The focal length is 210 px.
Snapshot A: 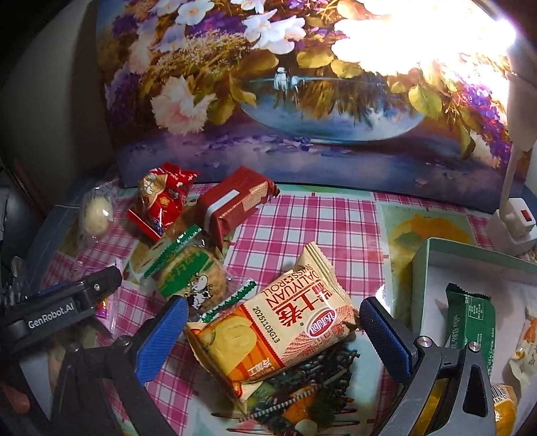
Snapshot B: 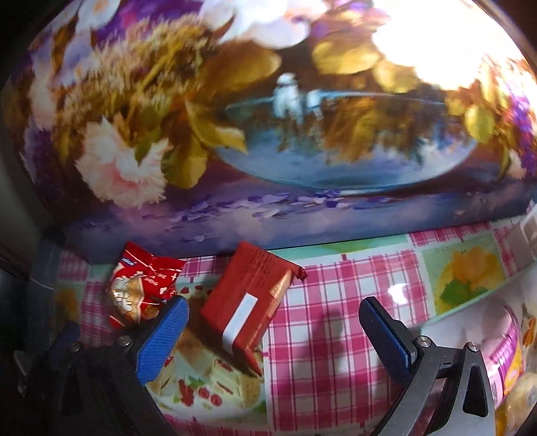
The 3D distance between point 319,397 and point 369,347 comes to 48 mm.
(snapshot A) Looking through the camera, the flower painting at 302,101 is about 154 mm away.
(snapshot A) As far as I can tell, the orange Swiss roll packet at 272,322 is 98 mm from the camera.
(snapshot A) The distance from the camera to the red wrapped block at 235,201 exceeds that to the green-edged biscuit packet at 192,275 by 31 mm.
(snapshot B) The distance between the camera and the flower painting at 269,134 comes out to 95 mm.
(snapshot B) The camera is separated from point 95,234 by 151 mm.
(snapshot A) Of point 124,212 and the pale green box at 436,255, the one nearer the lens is the pale green box at 436,255.
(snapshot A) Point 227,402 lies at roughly 102 mm from the camera.
